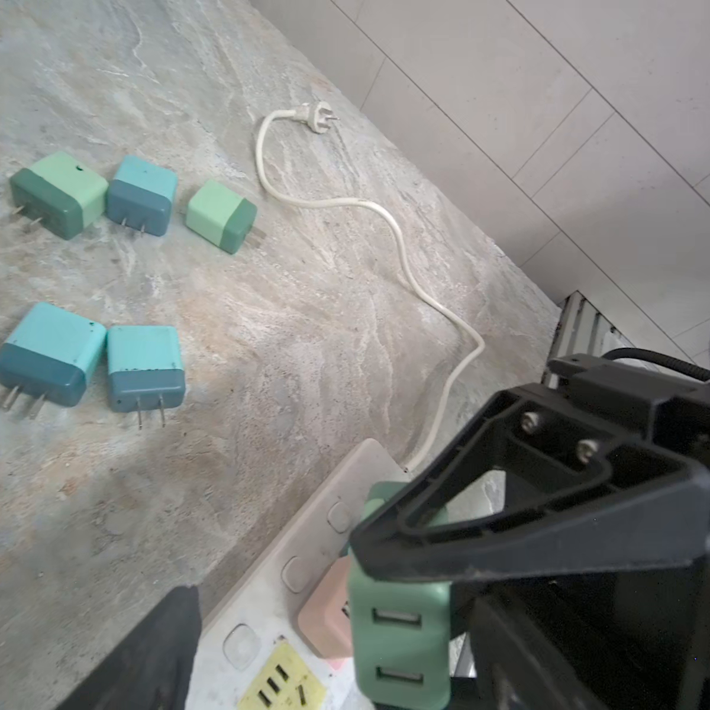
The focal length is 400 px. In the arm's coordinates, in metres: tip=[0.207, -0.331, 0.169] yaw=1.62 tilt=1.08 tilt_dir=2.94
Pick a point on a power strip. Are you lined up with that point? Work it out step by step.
Power strip: at (249, 625)
Spot straight below the gripper: (218, 628)
Offset right in the picture: about 0.016 m
Offset up in the picture: about 0.001 m
Picture right, in the arm's axes = (cos(yaw), sin(yaw)) = (cos(1.62), sin(1.62)) = (-0.049, 0.999)
Picture up, in the arm's axes = (-sin(yaw), cos(yaw)) = (-0.999, -0.049)
Move = offset right * picture right + offset up * picture up = 0.016 * (-0.049, 0.999) + 0.001 * (-0.999, -0.049) = (-0.002, 0.016) m
Goal = tip + move = (0.207, -0.331) + (-0.002, 0.016) = (0.205, -0.315) m
Length of the move = sqrt((-0.002)^2 + 0.016^2) = 0.016 m
Lined up (within 0.02 m)? 0.016 < 0.02, so yes
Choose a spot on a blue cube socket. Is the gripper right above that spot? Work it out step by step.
Blue cube socket: at (143, 186)
Spot straight below the gripper: (218, 628)
Offset right in the picture: about -0.094 m
Offset up in the picture: about 0.266 m
Picture right, in the arm's axes = (cos(yaw), sin(yaw)) = (cos(1.62), sin(1.62)) = (-0.049, 0.999)
Picture up, in the arm's axes = (-sin(yaw), cos(yaw)) = (-0.999, -0.049)
Move = offset right * picture right + offset up * picture up = -0.094 * (-0.049, 0.999) + 0.266 * (-0.999, -0.049) = (-0.261, -0.107) m
Goal = tip + move = (0.207, -0.331) + (-0.261, -0.107) = (-0.054, -0.438) m
Length of the move = sqrt((-0.261)^2 + (-0.107)^2) = 0.282 m
Lined up (within 0.02 m)? 0.282 >= 0.02, so no
